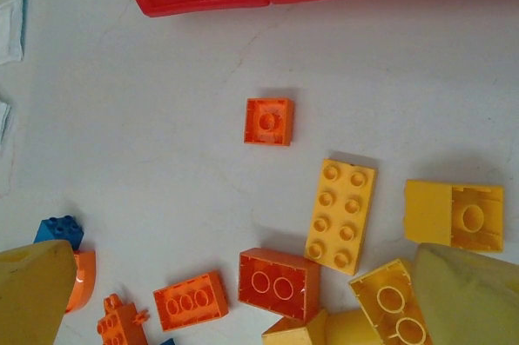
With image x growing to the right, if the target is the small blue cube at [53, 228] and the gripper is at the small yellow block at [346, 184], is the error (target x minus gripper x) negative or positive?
negative
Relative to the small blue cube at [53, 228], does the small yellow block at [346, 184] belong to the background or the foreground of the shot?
the foreground
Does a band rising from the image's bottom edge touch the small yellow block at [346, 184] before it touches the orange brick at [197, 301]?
no
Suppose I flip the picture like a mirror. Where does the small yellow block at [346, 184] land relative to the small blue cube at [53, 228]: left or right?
left
